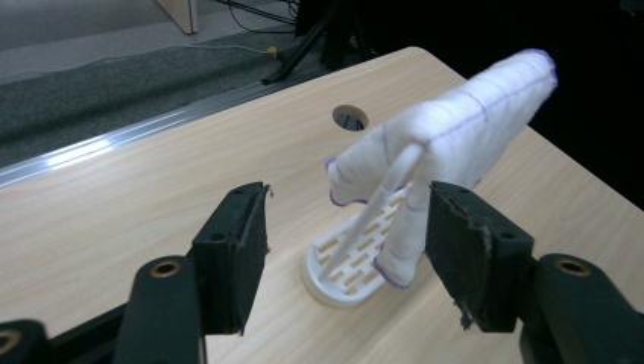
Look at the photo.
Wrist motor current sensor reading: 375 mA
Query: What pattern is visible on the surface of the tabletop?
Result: The tabletop has a light wood-grain pattern.
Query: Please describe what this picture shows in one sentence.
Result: The picture shows a white cloth with purple edging draped over a white stand on a wooden table, with black gripper fingers on either side in the foreground.
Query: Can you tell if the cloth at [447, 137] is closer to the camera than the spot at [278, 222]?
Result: yes
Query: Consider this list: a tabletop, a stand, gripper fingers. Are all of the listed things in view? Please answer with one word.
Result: Yes
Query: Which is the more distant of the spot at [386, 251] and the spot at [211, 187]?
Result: Comparing the spot at [386, 251] with the spot at [211, 187], the object at greater depth is the spot at [211, 187].
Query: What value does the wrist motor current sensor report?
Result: 375 mA
